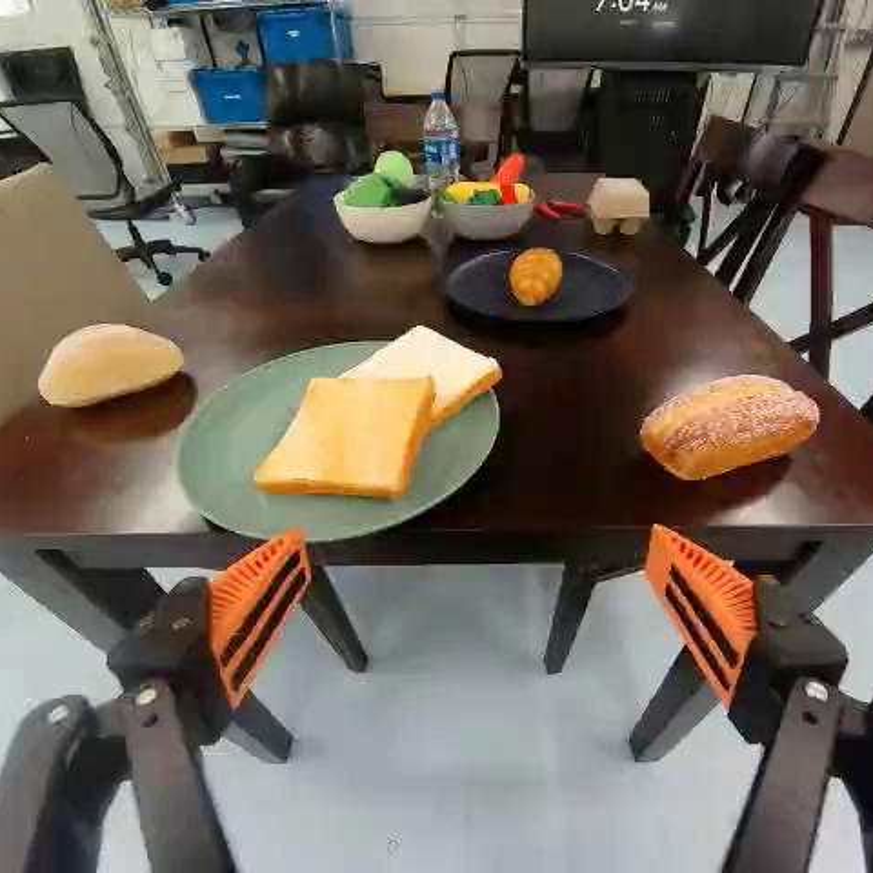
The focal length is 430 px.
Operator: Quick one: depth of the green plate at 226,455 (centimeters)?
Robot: Roughly 32.5 centimeters
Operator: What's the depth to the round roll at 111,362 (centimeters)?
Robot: Roughly 36.8 centimeters
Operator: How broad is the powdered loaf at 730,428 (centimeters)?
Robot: Roughly 6.5 centimeters
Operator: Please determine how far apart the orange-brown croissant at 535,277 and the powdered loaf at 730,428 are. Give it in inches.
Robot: Roughly 12.7 inches
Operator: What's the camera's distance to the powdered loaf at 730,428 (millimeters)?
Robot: Roughly 300 millimeters
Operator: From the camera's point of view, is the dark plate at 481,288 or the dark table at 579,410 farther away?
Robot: The dark plate
